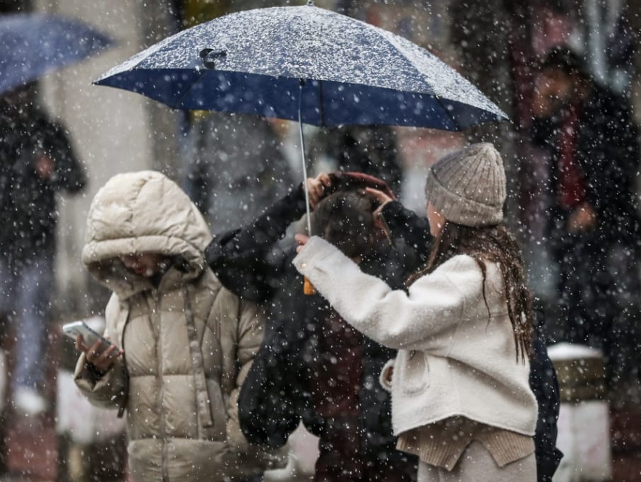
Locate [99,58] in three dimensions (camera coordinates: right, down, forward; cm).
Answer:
(-215, -178, 2700)

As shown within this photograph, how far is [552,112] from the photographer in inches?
715

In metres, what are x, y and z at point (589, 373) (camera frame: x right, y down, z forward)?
(1.25, 0.61, 12.83)

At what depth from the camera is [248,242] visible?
9561 millimetres

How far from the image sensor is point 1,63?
18.3 metres

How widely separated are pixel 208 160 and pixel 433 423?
1349 centimetres

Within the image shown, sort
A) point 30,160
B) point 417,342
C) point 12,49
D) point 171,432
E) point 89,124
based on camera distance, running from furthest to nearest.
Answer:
point 89,124, point 30,160, point 12,49, point 171,432, point 417,342

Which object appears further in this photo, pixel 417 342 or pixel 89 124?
pixel 89 124

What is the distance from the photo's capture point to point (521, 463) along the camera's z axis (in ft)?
26.9

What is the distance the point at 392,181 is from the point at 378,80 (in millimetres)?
12322

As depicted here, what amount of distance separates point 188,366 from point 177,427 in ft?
0.73

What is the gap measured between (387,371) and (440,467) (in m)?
0.78

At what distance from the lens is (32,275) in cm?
2099

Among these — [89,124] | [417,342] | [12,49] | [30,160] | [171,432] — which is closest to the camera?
[417,342]

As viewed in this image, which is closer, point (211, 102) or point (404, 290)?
point (404, 290)

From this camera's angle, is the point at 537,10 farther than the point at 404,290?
Yes

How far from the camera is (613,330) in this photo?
1902 cm

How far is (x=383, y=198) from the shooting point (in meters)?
9.38

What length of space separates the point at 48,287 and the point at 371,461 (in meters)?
12.0

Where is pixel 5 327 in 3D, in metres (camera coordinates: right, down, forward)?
(-2.02, 0.55, 17.70)

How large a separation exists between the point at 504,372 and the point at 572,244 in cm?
992

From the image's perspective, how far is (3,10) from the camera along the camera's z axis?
2815cm

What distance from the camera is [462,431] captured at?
26.9 ft
